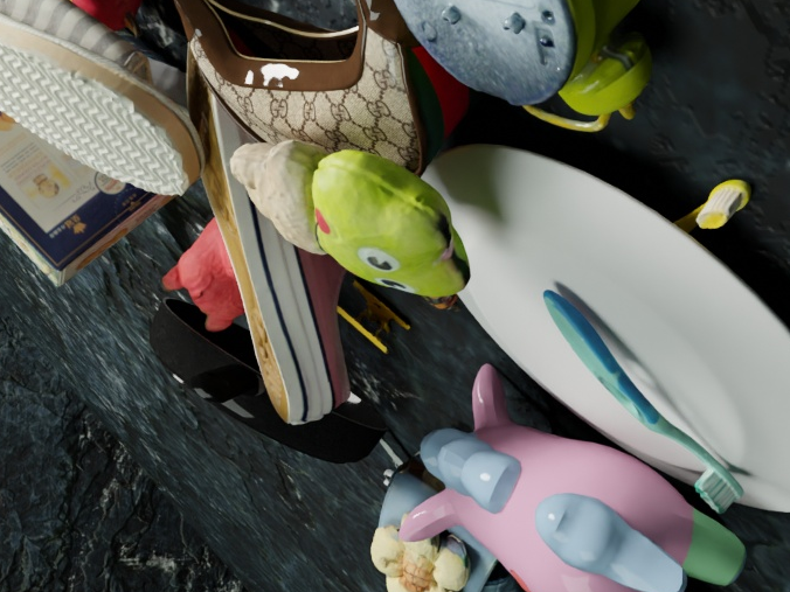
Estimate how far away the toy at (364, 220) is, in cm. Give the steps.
Opposite edges: (233, 154), (469, 272)
True size across the line of sight ≈ 11.6 cm
Size in pixels = √((469 − 233)² + (272 − 154)²) = 264 px
Focal length ≈ 1070 px
Depth = focal length × true size ÷ size in pixels = 1070 × 11.6 ÷ 264 = 47.0 cm
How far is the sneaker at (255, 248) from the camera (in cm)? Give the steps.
Opposite edges: (193, 61), (303, 423)
True size across the line of sight ≈ 21.8 cm
Size in pixels = √((303 − 193)² + (423 − 61)²) = 378 px
Depth = focal length × true size ÷ size in pixels = 1070 × 21.8 ÷ 378 = 61.7 cm
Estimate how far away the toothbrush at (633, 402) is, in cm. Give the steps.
Opposite edges: (545, 290), (732, 503)
True size across the line of sight ≈ 12.8 cm
Size in pixels = √((732 − 545)² + (503 − 290)²) = 283 px
Depth = focal length × true size ÷ size in pixels = 1070 × 12.8 ÷ 283 = 48.4 cm
